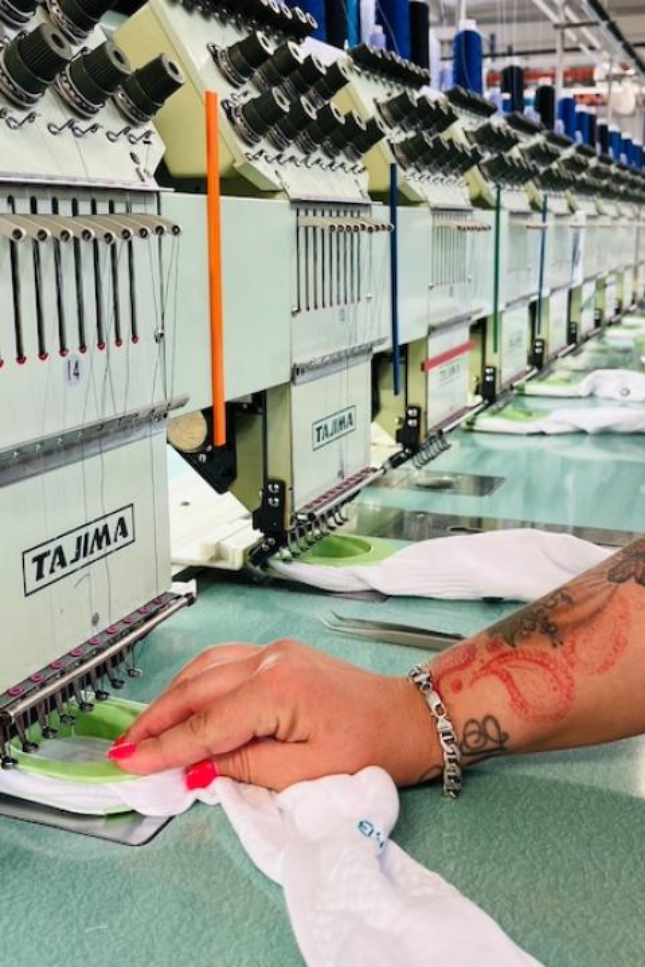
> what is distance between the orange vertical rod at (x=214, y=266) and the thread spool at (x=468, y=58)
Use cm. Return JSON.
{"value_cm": 121.8}
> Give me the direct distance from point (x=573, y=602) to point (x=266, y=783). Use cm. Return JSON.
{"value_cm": 23.5}
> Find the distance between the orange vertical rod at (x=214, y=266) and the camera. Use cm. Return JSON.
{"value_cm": 123.7}
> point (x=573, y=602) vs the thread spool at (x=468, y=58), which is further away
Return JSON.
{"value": "thread spool at (x=468, y=58)"}
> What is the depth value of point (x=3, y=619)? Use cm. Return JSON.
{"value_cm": 102.2}
